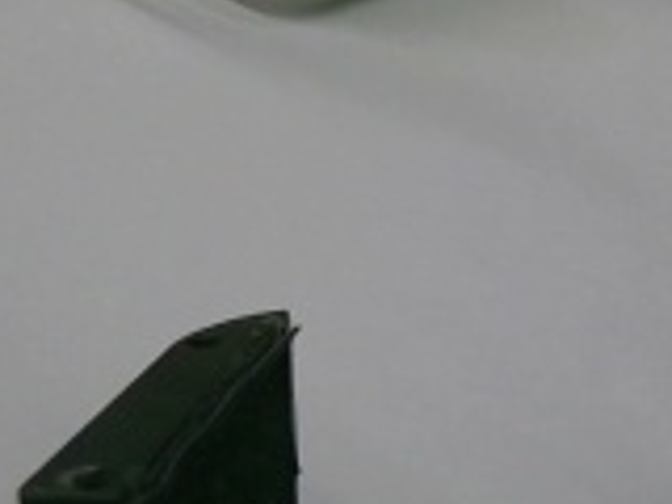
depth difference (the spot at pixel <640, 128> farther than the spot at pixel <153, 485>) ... 8 inches
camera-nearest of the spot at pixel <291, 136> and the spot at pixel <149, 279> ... The spot at pixel <149, 279>
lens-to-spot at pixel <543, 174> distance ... 10 inches
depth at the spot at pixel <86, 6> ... 13 inches
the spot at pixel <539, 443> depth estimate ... 7 inches
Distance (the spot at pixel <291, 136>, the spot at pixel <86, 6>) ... 4 inches
